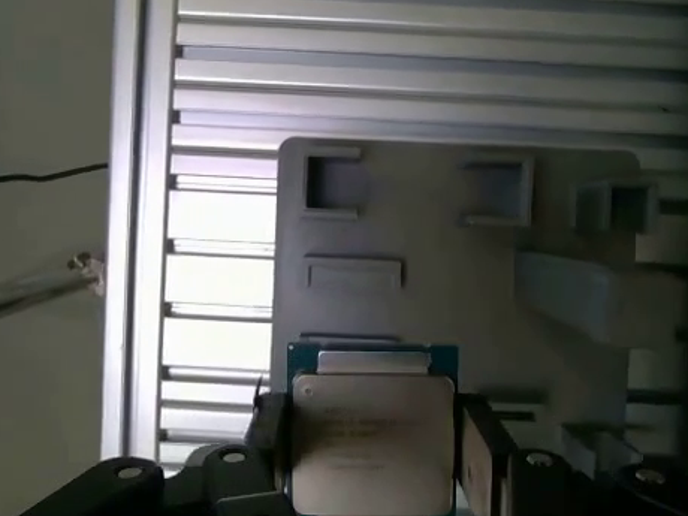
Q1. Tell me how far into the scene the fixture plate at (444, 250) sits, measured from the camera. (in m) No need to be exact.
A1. 0.36 metres

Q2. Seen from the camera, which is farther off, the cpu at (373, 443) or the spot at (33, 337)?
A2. The spot at (33, 337)

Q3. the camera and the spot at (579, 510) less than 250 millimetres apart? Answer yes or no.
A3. Yes

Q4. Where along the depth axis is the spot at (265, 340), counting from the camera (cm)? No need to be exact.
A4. 37 centimetres

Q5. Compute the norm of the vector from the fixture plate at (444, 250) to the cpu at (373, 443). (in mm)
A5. 214 millimetres

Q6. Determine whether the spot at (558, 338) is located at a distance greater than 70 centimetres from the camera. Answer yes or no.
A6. No

